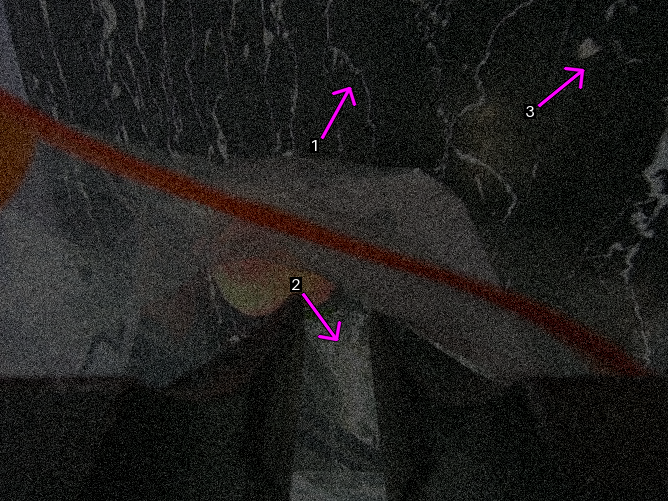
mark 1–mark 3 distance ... 109 millimetres
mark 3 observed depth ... 151 millimetres
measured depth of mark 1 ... 215 millimetres
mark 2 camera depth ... 281 millimetres
